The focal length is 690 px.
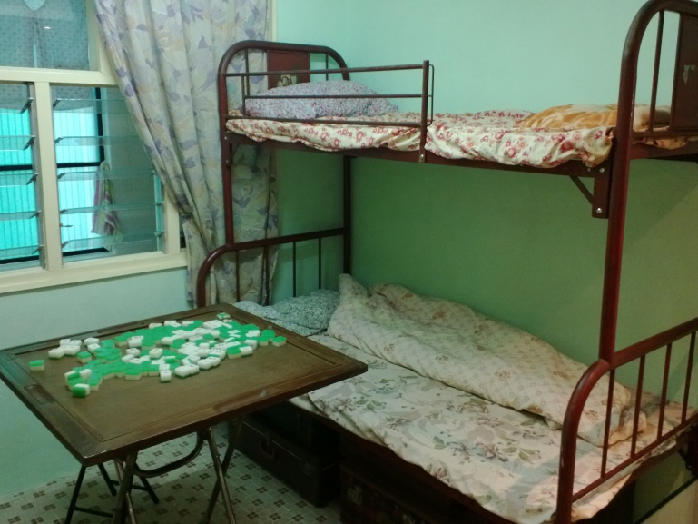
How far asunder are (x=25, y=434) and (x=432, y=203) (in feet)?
6.07

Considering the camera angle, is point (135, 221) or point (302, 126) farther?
point (135, 221)

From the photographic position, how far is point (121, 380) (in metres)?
1.85

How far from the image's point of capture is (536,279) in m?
2.57

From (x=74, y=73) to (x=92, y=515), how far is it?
160cm

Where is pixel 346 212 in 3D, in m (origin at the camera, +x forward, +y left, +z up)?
(3.35, 0.01, 0.24)

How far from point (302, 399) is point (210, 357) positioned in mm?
565

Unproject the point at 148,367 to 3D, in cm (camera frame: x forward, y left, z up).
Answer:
(191, 55, -29)

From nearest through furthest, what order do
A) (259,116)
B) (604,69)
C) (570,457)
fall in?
(570,457) < (604,69) < (259,116)

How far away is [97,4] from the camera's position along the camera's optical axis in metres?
2.49

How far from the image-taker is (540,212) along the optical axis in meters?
2.52

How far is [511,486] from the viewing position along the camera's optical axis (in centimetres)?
178

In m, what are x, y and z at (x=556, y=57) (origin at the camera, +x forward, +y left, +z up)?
(2.39, -0.72, 0.71)

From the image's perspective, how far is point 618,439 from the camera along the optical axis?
1.99 m

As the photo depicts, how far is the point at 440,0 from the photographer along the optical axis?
2729 millimetres

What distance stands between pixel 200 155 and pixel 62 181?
535 mm

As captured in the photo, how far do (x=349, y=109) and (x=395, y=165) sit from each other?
51cm

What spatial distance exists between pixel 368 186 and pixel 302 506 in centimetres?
146

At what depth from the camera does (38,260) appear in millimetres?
2682

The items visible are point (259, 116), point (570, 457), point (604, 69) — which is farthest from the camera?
point (259, 116)

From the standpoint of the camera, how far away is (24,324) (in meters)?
2.57

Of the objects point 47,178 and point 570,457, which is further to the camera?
point 47,178
